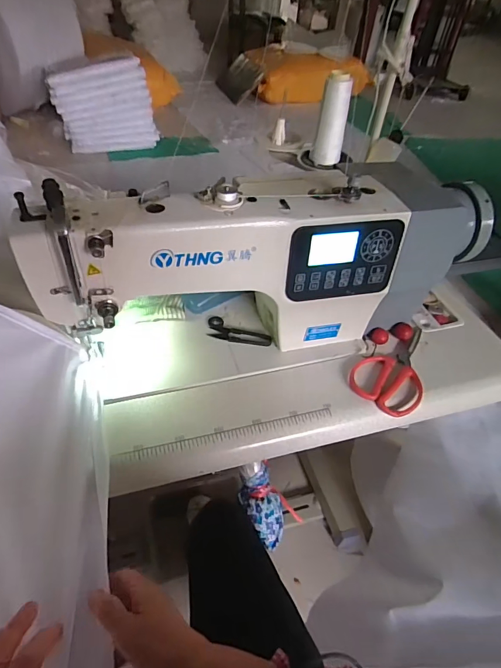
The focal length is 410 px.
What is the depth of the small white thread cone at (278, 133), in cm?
93.7
